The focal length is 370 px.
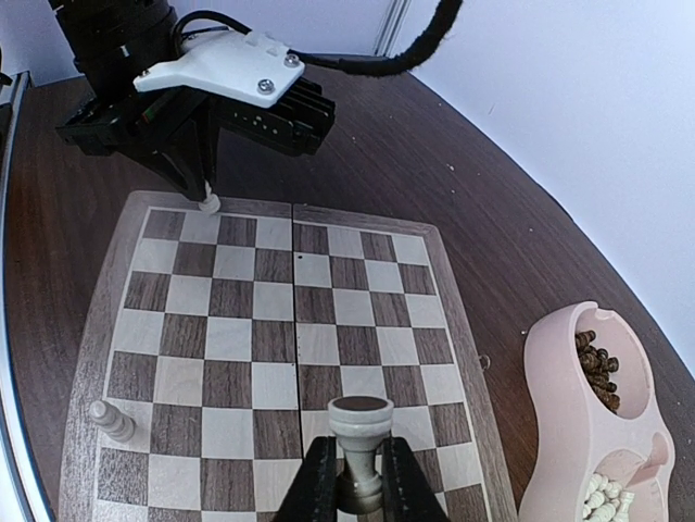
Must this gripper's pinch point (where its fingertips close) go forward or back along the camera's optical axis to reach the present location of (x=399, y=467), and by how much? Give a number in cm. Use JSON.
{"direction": "back", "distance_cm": 1.8}

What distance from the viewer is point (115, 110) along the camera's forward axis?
14.1 centimetres

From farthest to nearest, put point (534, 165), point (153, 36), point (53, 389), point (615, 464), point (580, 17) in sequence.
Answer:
point (534, 165) → point (580, 17) → point (615, 464) → point (53, 389) → point (153, 36)

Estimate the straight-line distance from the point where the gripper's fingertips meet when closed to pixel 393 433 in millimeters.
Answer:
137

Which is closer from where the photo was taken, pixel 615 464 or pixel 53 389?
pixel 53 389

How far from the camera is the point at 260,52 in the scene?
150mm

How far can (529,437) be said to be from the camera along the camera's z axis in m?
0.264

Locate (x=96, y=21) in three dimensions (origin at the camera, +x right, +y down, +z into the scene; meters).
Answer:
(-0.115, -0.106, 0.113)

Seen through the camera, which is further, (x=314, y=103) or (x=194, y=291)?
(x=194, y=291)

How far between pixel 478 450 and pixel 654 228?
1.546 ft

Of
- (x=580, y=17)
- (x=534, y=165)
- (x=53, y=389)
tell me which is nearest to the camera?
(x=53, y=389)

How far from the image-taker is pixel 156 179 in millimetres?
317

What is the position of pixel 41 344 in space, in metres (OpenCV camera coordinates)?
(-0.220, 0.061, 0.192)

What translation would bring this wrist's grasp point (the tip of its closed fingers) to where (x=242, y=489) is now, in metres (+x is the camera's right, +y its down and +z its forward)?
(-0.061, 0.072, 0.076)

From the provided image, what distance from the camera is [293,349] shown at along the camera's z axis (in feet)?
0.762

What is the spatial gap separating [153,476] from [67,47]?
1.872 feet

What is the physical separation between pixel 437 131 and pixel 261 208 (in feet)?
1.197

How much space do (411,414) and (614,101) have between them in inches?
21.44

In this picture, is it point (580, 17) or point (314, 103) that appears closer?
point (314, 103)

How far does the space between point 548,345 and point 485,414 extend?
0.340 feet

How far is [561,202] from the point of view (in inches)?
21.85

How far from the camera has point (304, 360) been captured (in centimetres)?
22.9

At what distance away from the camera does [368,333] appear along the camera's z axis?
0.845 ft

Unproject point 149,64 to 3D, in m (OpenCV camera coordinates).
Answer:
(-0.099, -0.094, 0.144)

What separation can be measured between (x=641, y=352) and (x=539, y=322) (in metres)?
0.129

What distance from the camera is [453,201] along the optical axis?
1.433ft

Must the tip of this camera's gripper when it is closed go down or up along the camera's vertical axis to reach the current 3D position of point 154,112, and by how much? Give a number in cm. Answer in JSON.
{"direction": "up", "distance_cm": 12.5}
